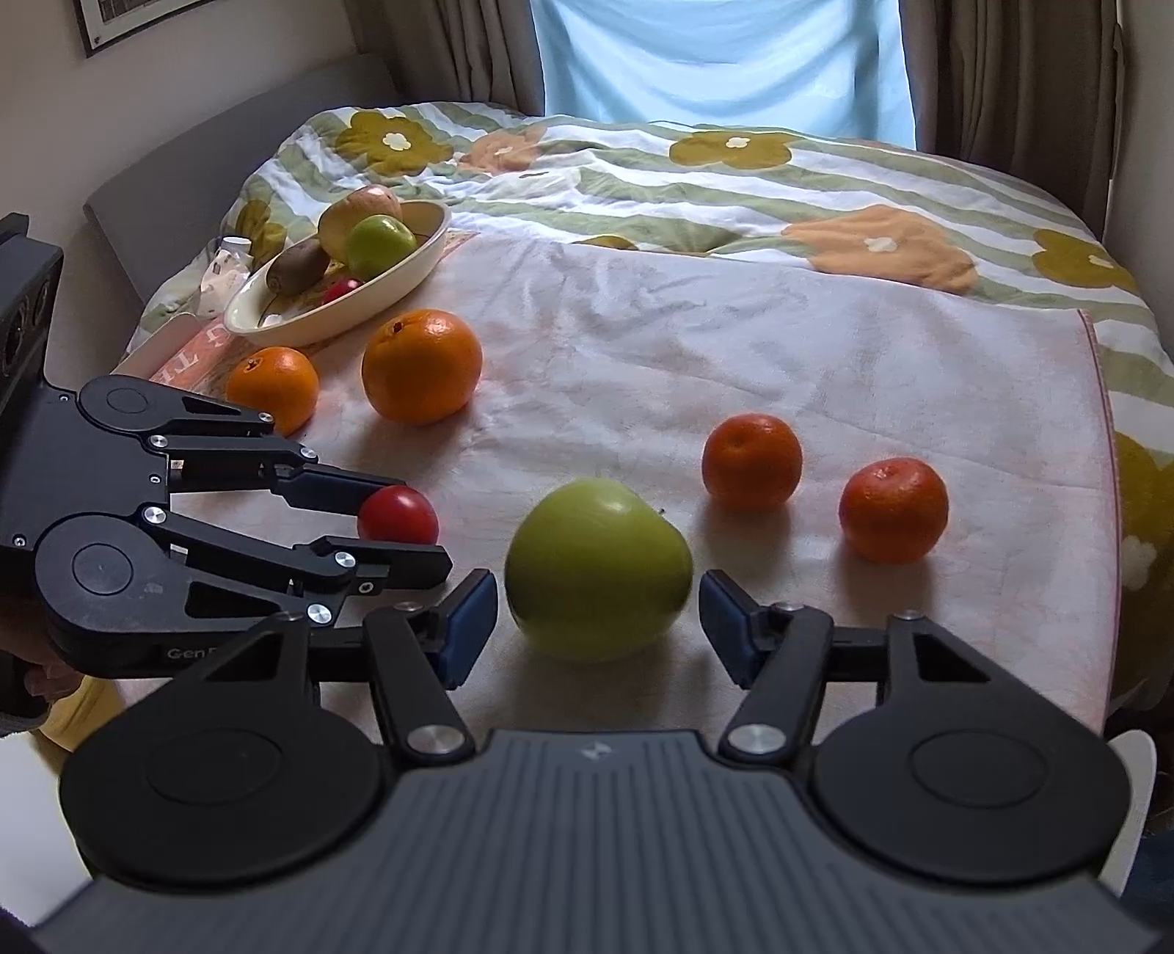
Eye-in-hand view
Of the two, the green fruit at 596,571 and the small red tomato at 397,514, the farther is the small red tomato.
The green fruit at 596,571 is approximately 1.7 inches in width.
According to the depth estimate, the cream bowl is 16.4 inches from the camera.
